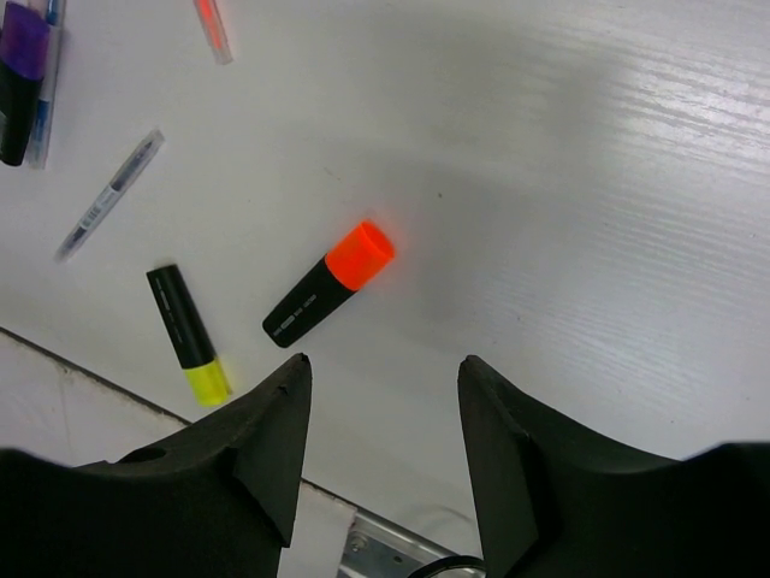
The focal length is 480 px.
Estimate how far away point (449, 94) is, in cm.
22.2
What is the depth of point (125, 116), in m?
0.292
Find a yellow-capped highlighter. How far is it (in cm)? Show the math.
Pixel: (194, 348)
Edges: (172, 343), (205, 329)
Apparent size = sqrt((205 - 172)**2 + (343 - 329)**2) = 36 px
True size ~ 2.4 cm
Depth = focal length * true size / apparent size = 480 * 2.4 / 36 = 32.0 cm
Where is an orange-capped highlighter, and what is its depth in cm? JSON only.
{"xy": [365, 252], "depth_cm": 25.1}
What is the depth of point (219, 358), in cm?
34.0
